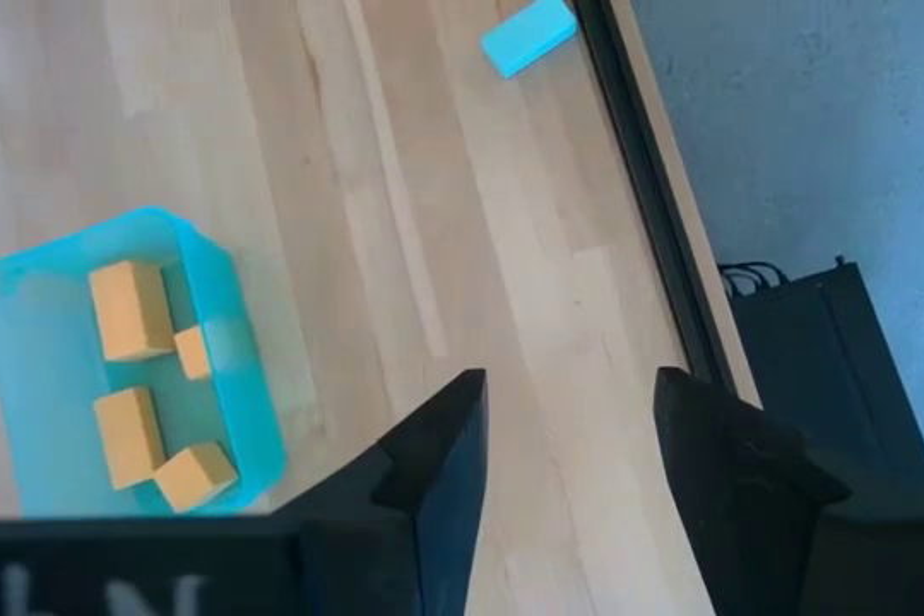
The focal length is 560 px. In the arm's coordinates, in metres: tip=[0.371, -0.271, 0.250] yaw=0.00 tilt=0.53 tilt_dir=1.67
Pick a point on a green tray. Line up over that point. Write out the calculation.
Green tray: pixel (5, 293)
Going straight down, the gripper lands at: (551, 401)
Offset right in the picture ≈ -0.329 m
Offset up in the picture ≈ 0.062 m
Picture right, in the arm's axes = (cos(yaw), sin(yaw)) = (cos(0.00), sin(0.00)) = (1.000, 0.000)
Picture up, in the arm's axes = (-sin(yaw), cos(yaw)) = (0.000, 1.000)
Move = offset right × picture right + offset up × picture up = -0.329 × (1.000, 0.000) + 0.062 × (0.000, 1.000) = (-0.329, 0.062) m
Goal = tip + move = (0.371, -0.271) + (-0.329, 0.062) = (0.042, -0.209) m
Distance to move = √((-0.329)² + 0.062²) = 0.335 m
Lined up already (within 0.02 m)? 0.335 ≥ 0.02, so no
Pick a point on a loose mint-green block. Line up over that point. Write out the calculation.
Loose mint-green block: pixel (531, 36)
Going straight down, the gripper lands at: (551, 401)
Offset right in the picture ≈ -0.012 m
Offset up in the picture ≈ 0.246 m
Picture right, in the arm's axes = (cos(yaw), sin(yaw)) = (cos(0.00), sin(0.00)) = (1.000, 0.000)
Picture up, in the arm's axes = (-sin(yaw), cos(yaw)) = (0.000, 1.000)
Move = offset right × picture right + offset up × picture up = -0.012 × (1.000, 0.000) + 0.246 × (0.000, 1.000) = (-0.012, 0.246) m
Goal = tip + move = (0.371, -0.271) + (-0.012, 0.246) = (0.359, -0.025) m
Distance to move = √((-0.012)² + 0.246²) = 0.246 m
Lined up already (within 0.02 m)? 0.246 ≥ 0.02, so no
